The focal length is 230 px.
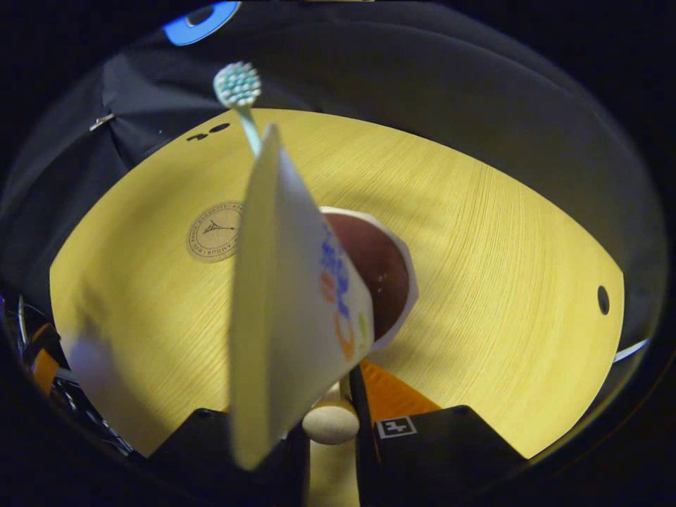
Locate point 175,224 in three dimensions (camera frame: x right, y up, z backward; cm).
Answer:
(-21.6, 4.6, -24.5)

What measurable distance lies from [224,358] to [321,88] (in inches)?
19.32

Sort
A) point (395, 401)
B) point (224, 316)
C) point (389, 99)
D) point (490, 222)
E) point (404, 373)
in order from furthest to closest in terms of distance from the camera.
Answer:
point (389, 99) → point (490, 222) → point (224, 316) → point (404, 373) → point (395, 401)

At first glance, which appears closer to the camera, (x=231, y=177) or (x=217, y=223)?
(x=217, y=223)

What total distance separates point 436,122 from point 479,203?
0.170 metres

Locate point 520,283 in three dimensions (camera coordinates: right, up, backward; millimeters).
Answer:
(196, -34, -182)

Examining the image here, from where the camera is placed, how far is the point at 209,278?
20.0 centimetres

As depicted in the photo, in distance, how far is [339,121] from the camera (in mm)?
372

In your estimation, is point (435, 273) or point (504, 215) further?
point (504, 215)

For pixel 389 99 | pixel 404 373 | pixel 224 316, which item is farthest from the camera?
pixel 389 99

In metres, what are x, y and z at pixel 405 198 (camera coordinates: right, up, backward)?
(0.079, 0.072, -0.247)

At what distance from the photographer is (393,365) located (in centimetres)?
15.2

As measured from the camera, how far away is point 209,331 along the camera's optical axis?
16.9cm

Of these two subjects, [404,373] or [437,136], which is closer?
[404,373]

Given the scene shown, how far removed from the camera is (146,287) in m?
0.194

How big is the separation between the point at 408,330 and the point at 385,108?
38.0 cm

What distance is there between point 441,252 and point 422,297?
0.058 meters

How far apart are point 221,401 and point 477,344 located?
0.740ft

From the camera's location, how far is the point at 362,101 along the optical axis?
12.45 inches

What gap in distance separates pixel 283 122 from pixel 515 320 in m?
0.523

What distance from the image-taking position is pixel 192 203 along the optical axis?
265 mm

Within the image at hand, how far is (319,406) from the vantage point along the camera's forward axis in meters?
0.070

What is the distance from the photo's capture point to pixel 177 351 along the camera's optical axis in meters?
0.156
